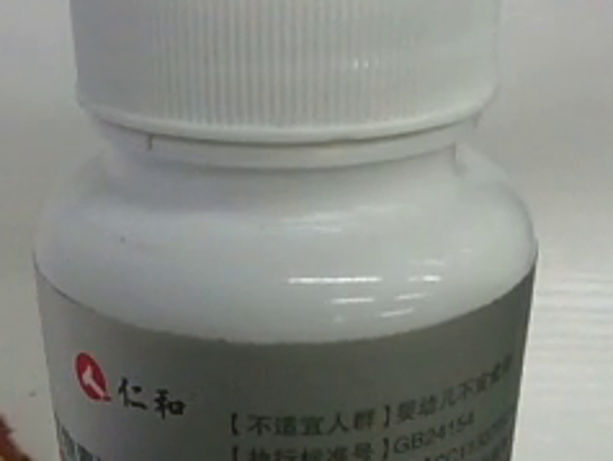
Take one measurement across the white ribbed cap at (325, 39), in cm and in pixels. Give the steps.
Real span ≈ 3.5 cm
Endpoints: (75, 39), (495, 39)
Apparent span = 495 - 75 = 420 px
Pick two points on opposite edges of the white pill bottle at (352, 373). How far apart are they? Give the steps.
Real span ≈ 4.4 cm
Endpoints: (50, 373), (518, 373)
Apparent span = 518 - 50 = 468 px
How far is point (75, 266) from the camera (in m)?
0.087
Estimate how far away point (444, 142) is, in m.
0.084
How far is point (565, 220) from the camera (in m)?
0.358
